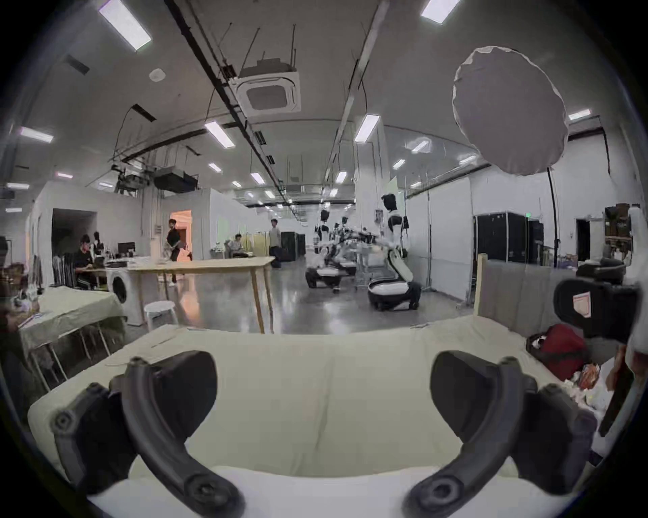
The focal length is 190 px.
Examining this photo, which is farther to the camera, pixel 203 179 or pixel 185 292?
pixel 203 179

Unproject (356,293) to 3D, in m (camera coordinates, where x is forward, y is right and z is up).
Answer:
(3.286, 0.558, -0.600)

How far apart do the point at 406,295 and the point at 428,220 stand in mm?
1618

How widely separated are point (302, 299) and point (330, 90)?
5306 mm

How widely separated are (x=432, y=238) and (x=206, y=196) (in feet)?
22.960

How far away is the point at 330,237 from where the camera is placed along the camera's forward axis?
12.602 feet

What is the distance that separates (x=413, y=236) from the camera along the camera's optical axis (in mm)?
3630

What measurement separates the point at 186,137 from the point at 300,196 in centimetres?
560.7

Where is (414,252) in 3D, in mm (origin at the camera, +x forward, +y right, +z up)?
(3623, 1834, 153)

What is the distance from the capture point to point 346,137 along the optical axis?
6.019 metres

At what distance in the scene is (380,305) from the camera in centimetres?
237.0

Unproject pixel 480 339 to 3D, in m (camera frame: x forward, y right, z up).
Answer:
(0.659, 0.739, -0.377)

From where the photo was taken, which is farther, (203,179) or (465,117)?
(203,179)

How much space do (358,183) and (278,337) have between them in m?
5.724

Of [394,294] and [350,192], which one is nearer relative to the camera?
[394,294]

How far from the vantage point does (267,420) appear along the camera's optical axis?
14.80 inches

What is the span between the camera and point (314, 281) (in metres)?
3.705

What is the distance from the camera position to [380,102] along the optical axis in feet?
14.017

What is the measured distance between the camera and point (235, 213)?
24.568ft

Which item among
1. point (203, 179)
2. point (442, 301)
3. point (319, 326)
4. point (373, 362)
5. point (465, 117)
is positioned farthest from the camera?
point (203, 179)

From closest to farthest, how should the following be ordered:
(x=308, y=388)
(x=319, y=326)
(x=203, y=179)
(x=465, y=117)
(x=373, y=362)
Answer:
1. (x=308, y=388)
2. (x=373, y=362)
3. (x=465, y=117)
4. (x=319, y=326)
5. (x=203, y=179)

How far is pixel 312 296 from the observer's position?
3.285 meters

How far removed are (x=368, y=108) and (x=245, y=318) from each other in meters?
6.437
